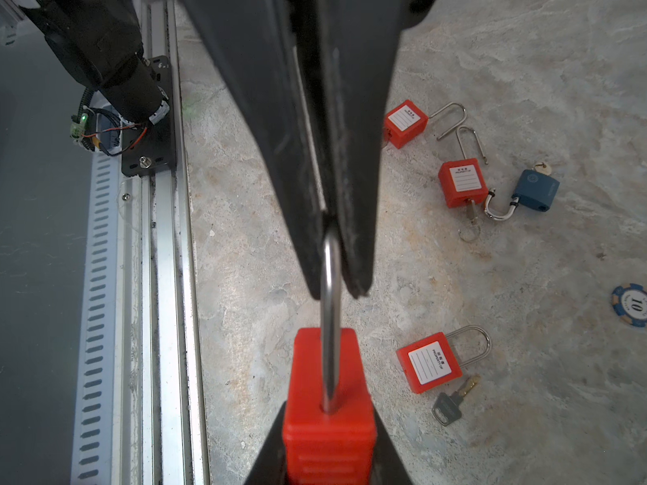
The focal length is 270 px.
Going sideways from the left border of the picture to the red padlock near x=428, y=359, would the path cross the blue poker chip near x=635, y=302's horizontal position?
No
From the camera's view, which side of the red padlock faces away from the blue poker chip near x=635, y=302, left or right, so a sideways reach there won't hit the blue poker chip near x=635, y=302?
Left
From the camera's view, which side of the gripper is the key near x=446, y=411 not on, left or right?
Left
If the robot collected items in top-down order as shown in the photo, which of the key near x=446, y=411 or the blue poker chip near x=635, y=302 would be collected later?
The key
